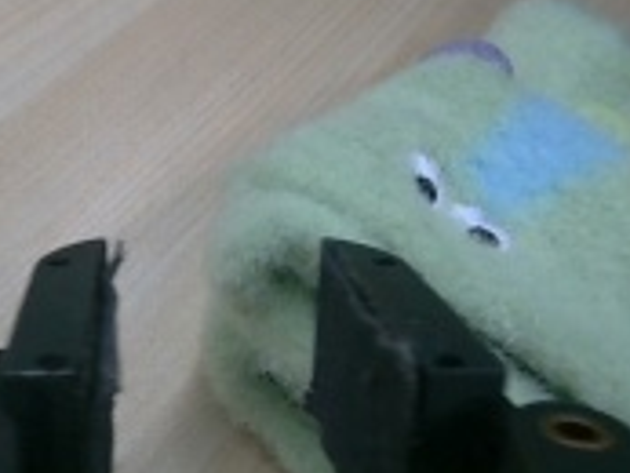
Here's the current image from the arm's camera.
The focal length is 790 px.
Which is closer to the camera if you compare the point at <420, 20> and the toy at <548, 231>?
The toy at <548, 231> is closest.
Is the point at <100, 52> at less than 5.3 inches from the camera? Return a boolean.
False
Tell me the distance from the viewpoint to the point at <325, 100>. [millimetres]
About 195 millimetres.
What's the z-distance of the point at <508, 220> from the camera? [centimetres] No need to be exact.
The camera is 13 centimetres from the point at <508, 220>.
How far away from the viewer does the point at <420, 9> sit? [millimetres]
I'd estimate 223 millimetres.
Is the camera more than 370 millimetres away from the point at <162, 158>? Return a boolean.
False
